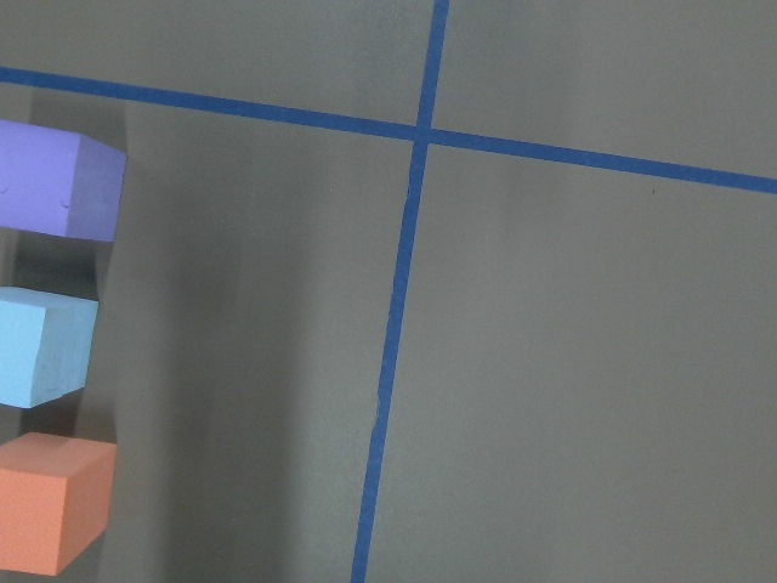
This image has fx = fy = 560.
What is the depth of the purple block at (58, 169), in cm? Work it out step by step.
Actual size ≈ 5.9 cm
Edge pixels: (49, 234), (64, 132)
Size in pixels = sqrt((64 - 49)^2 + (234 - 132)^2) = 103 px
Distance from the camera = focal length * actual size / size in pixels = 560 * 5.9 / 103 = 32.1 cm
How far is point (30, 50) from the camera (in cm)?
37.4
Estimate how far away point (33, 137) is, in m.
0.317
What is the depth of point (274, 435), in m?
0.388
